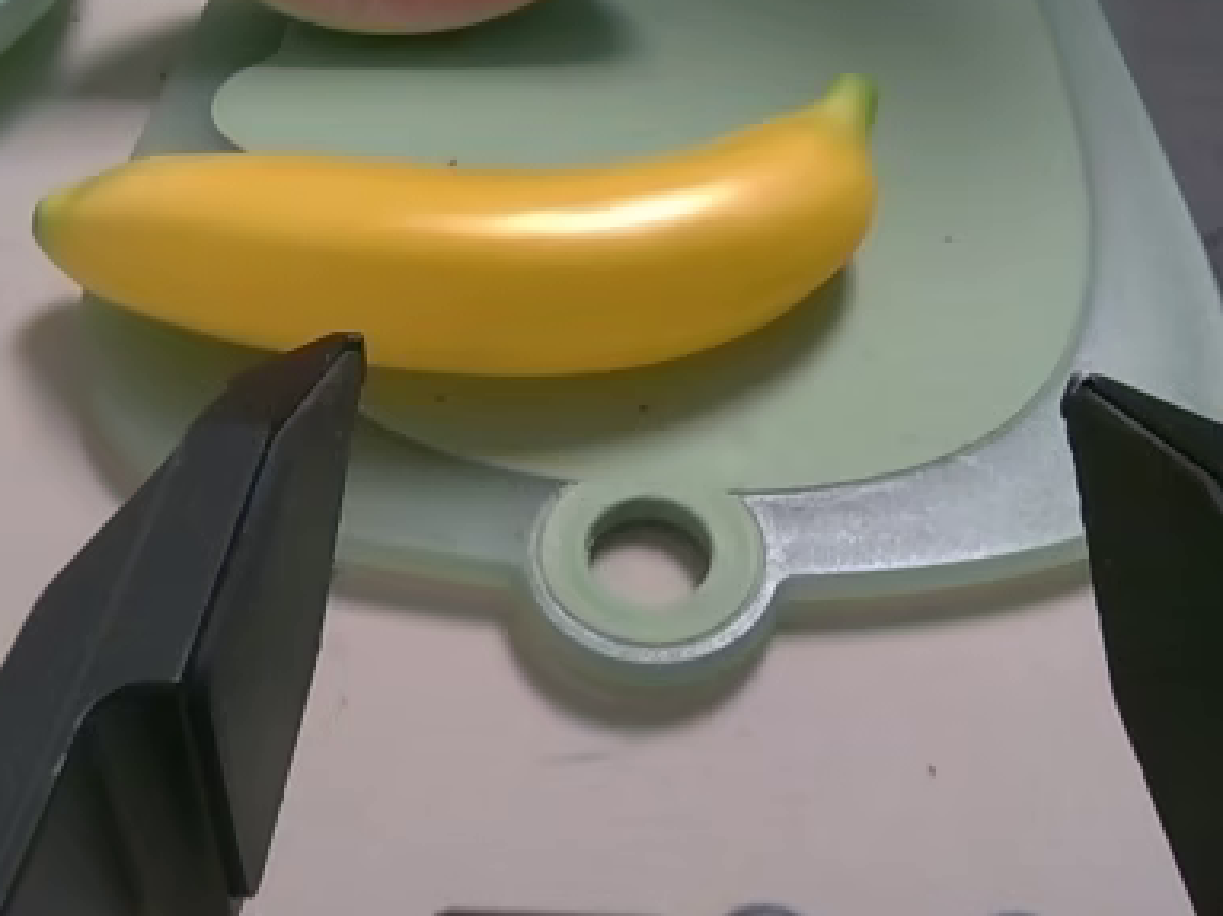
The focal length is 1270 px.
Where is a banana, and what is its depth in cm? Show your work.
Pixel: (486, 272)
Edge pixels: (101, 296), (872, 207)
Apparent size = √((872 − 101)² + (296 − 207)²) = 776 px
Real size ≈ 12.9 cm
Distance from the camera = focal length × real size ÷ apparent size = 1270 × 12.9 ÷ 776 = 21.1 cm
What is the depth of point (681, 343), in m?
0.204
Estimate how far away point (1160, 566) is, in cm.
10.5
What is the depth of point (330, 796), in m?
0.174
